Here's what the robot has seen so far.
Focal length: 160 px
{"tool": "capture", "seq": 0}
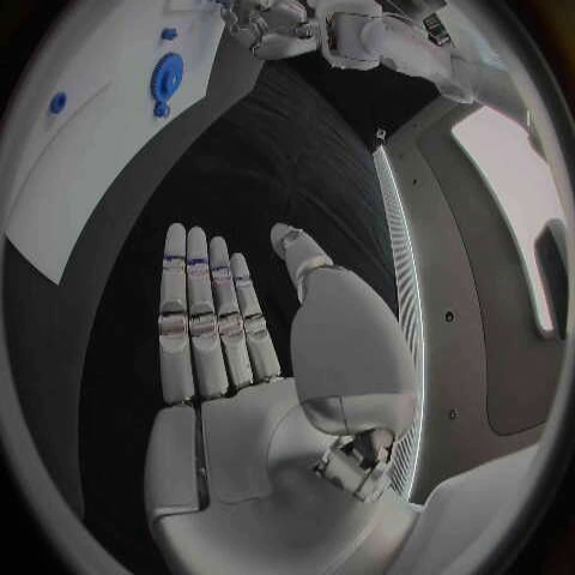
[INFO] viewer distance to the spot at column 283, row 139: 910 mm
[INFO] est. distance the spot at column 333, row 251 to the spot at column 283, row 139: 694 mm
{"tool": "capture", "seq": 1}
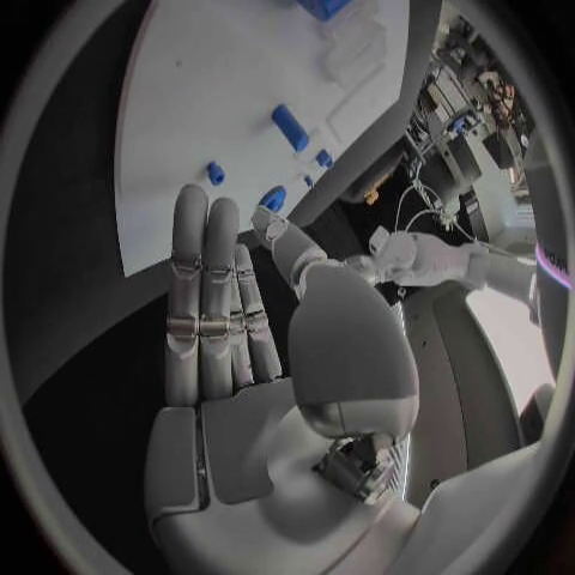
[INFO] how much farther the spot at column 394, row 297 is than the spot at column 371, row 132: 2413 mm
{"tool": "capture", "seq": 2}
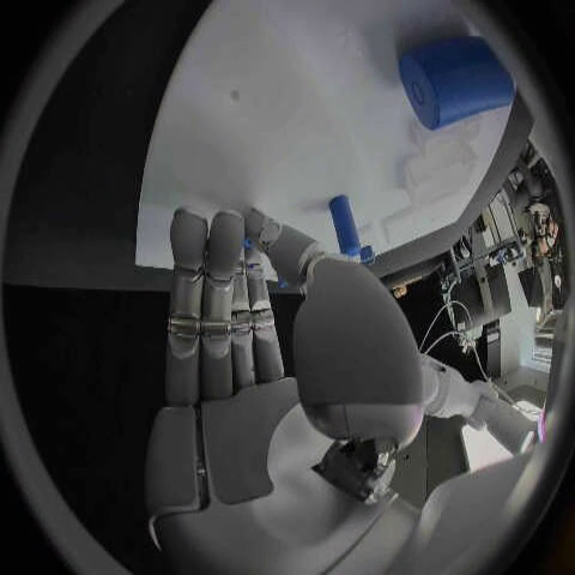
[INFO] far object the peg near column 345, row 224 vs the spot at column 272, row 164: the peg near column 345, row 224
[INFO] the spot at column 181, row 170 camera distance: 71 mm
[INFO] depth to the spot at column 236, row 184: 95 mm
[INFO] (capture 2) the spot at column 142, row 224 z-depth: 91 mm
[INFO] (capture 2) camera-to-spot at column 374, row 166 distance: 100 mm
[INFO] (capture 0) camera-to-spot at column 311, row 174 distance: 997 mm
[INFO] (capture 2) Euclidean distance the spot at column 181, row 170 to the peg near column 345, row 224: 113 mm
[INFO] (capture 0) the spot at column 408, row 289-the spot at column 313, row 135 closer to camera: the spot at column 313, row 135
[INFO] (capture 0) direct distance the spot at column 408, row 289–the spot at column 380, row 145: 2246 mm
